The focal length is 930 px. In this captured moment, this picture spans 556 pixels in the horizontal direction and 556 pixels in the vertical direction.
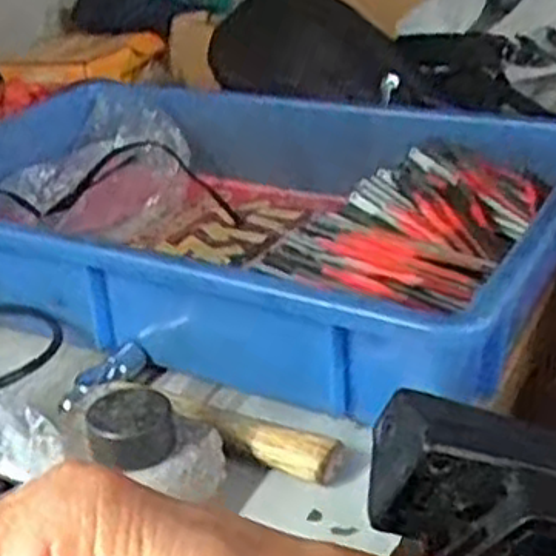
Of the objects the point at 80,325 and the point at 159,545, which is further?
the point at 80,325

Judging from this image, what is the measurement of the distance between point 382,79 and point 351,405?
0.442 metres

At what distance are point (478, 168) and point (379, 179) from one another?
0.087 metres

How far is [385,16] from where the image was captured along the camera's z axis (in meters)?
1.188

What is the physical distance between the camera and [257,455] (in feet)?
1.431

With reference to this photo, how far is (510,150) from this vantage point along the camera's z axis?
0.647 metres

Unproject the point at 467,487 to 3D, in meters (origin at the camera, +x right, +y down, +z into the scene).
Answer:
(0.044, 0.048, 0.215)

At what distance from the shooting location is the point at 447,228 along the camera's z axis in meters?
0.538

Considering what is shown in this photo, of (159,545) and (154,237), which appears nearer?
(159,545)

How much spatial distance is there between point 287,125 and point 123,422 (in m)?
0.389

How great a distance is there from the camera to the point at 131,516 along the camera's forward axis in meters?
0.166

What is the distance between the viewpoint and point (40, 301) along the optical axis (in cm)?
54.4

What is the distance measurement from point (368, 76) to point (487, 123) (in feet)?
0.707

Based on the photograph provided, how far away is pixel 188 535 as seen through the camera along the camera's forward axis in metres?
0.166

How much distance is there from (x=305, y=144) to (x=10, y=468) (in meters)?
0.407

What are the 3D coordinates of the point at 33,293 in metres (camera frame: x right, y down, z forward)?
(-0.145, 0.009, 0.544)

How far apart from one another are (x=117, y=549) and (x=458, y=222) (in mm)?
414

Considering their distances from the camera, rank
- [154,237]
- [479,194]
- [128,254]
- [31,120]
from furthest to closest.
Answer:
[31,120]
[154,237]
[479,194]
[128,254]

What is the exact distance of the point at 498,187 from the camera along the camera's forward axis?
61.7cm

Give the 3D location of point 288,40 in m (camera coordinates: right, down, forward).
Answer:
(0.009, -0.222, 0.897)

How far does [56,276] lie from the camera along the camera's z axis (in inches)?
20.70

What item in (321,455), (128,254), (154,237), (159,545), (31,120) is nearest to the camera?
(159,545)

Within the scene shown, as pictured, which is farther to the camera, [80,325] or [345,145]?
[345,145]
